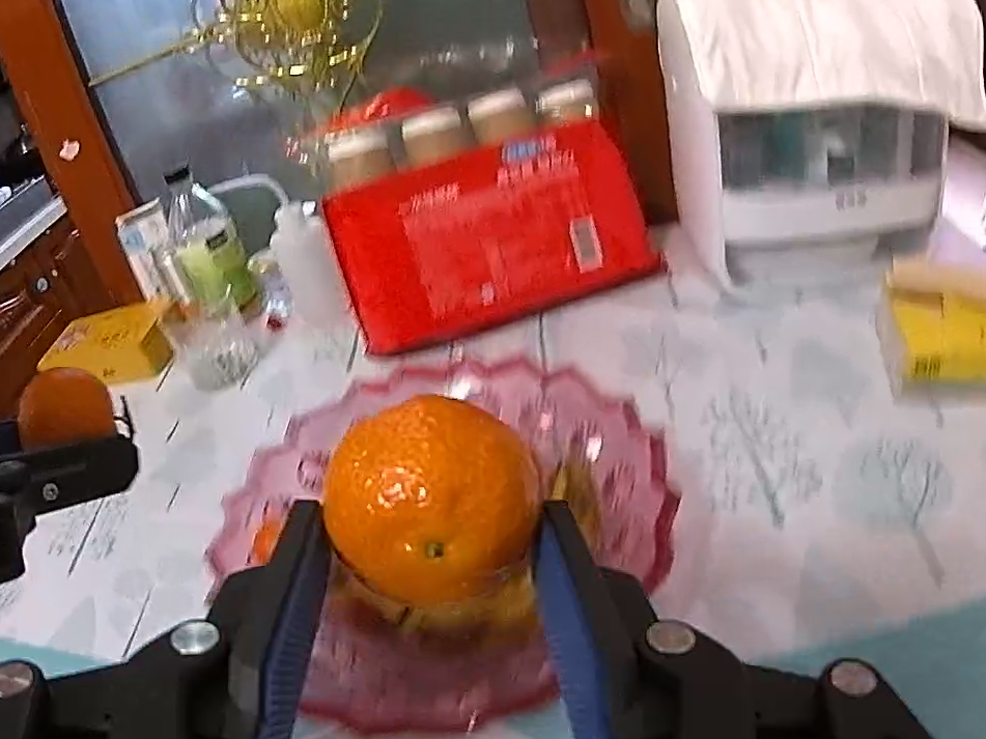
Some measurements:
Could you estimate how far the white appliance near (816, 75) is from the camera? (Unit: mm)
368 millimeters
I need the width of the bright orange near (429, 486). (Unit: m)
0.040 meters
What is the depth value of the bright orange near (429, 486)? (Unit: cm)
10.5 centimeters
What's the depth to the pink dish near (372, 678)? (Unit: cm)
30.6 centimeters
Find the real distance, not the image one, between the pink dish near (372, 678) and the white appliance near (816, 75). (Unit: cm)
49.3 centimeters
